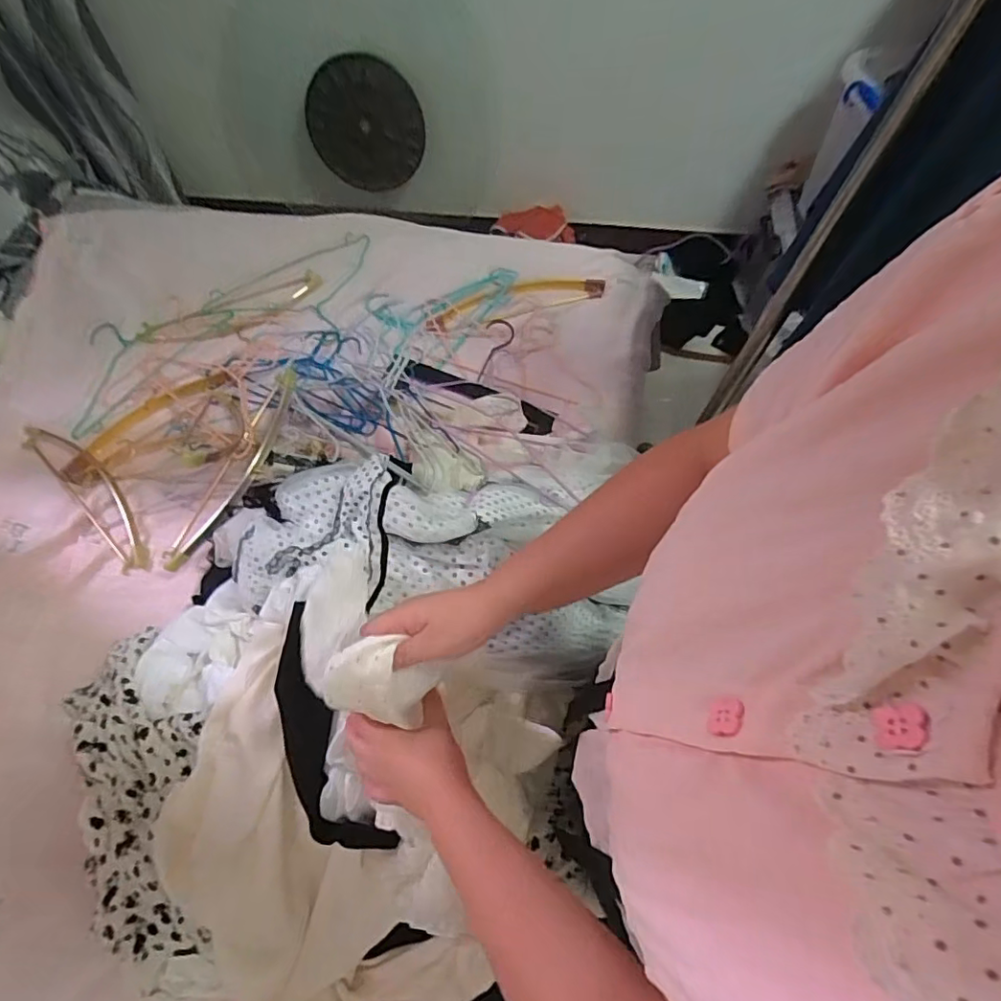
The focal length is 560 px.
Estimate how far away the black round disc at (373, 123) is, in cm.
148.5
